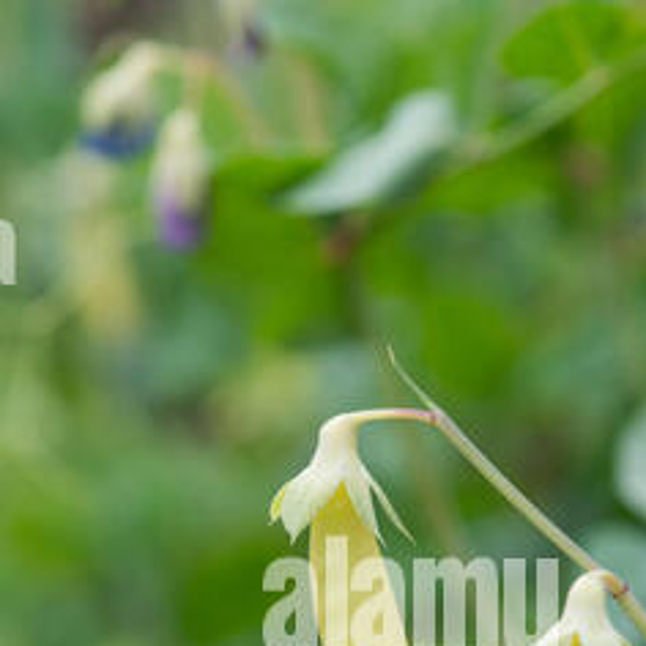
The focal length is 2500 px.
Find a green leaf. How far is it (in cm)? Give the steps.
Pixel: (384, 160)
Opposite edges: (299, 212), (453, 110)
Apparent size = sqrt((453 - 299)^2 + (212 - 110)^2) = 185 px
Real size ≈ 3.4 cm
Depth = focal length * real size / apparent size = 2500 * 3.4 / 185 = 45.9 cm
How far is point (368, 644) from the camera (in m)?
0.341
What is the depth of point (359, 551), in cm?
34.5
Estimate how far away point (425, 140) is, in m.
0.457
